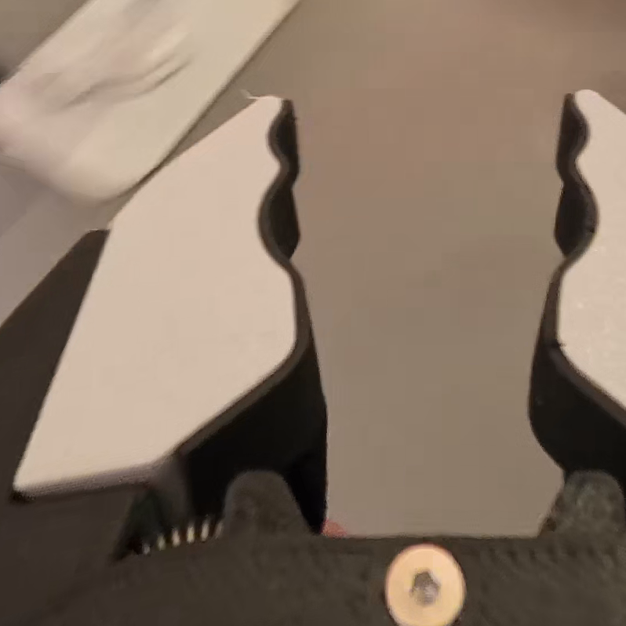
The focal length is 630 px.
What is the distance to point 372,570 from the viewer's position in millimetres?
57

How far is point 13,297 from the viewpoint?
0.461 m

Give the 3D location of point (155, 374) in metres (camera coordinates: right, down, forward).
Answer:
(-0.016, 0.005, 0.078)

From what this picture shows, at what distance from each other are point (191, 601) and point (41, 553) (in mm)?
17

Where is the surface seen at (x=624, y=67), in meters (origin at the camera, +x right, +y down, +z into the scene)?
(0.226, -0.175, 0.400)

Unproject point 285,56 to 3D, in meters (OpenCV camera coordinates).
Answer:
(-0.022, -0.202, 0.476)

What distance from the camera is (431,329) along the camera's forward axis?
38.1cm

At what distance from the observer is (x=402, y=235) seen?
0.404 metres

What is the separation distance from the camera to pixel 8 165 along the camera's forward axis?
19.78 inches

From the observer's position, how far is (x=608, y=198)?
0.088 meters

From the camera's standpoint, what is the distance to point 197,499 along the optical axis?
7.5cm

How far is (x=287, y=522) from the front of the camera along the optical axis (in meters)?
0.064

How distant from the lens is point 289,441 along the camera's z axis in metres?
0.082
